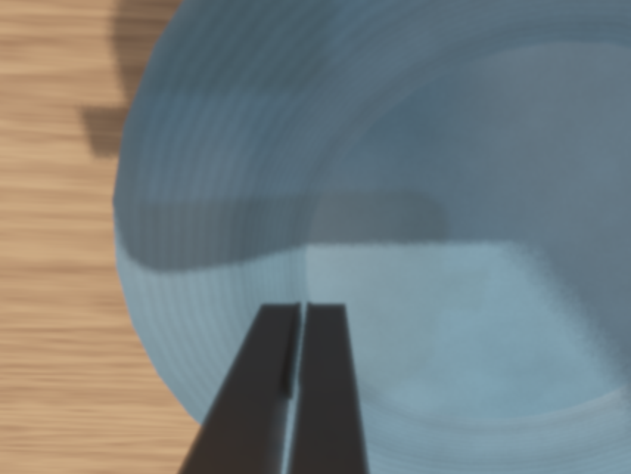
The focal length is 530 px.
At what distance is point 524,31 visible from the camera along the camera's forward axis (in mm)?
107

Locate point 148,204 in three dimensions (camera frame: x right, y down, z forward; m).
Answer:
(-0.038, -0.007, 0.123)

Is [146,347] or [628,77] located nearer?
[628,77]

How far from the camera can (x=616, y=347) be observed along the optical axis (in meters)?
0.153

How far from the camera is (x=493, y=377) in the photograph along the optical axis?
0.531ft

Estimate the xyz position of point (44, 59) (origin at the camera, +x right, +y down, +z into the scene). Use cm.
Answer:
(-5.9, -3.9, 12.1)

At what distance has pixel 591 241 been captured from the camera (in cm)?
13.4

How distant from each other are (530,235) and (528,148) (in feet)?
0.081

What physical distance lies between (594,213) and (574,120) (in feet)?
0.088

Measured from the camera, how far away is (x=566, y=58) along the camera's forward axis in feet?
0.362

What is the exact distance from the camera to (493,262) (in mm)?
139

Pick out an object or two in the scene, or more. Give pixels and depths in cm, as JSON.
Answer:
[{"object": "plate", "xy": [497, 217], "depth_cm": 13.2}]

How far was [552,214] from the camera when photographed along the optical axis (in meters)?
0.131

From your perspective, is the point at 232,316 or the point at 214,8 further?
the point at 232,316

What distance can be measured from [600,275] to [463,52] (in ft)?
0.245

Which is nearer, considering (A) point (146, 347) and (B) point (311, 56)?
(B) point (311, 56)

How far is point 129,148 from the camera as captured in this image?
0.115m

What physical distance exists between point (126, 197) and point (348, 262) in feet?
0.187
